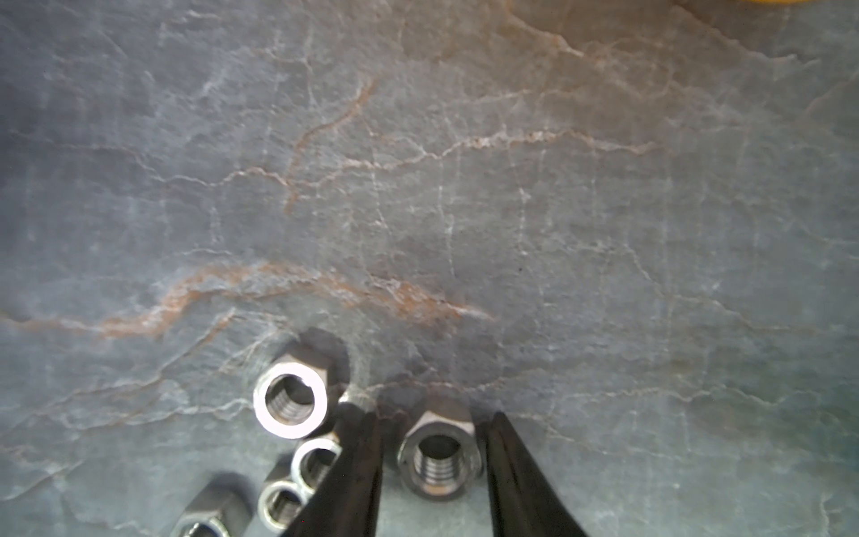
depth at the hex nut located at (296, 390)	9.4 centimetres
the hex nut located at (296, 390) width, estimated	2.2 centimetres
